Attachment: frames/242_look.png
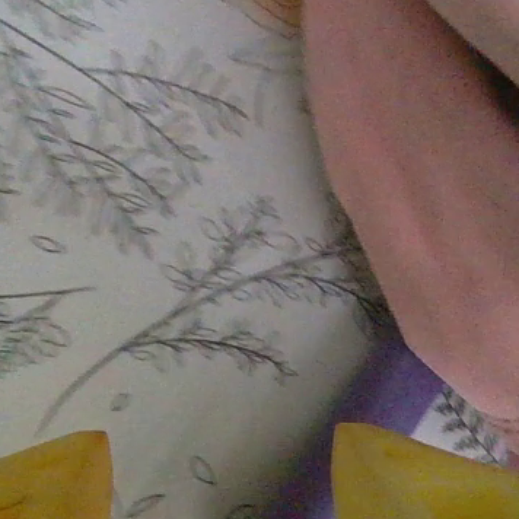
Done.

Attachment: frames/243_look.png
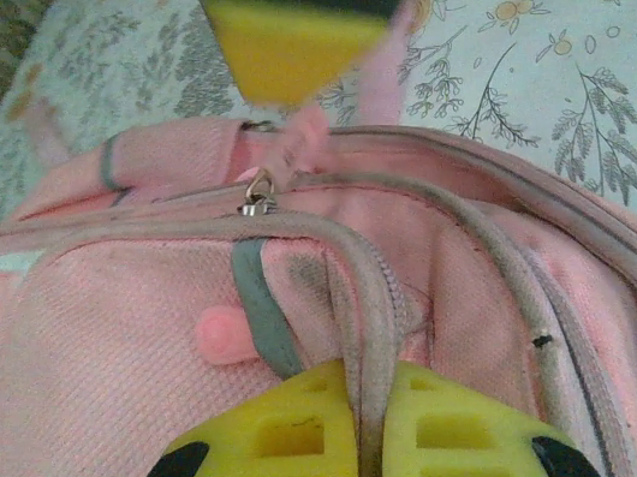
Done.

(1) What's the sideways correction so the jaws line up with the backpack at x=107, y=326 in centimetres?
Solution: Something like 7.1 centimeters to the left.
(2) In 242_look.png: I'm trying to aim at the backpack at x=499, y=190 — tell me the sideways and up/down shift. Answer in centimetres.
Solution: Approximately 5.1 centimeters to the right and 3.6 centimeters up.
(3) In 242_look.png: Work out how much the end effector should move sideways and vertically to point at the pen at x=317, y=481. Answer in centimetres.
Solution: 2.0 centimeters to the right and 2.2 centimeters down in the gripper frame.
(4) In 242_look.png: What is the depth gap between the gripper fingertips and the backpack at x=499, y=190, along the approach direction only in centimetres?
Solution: Around 2.9 centimeters to go.
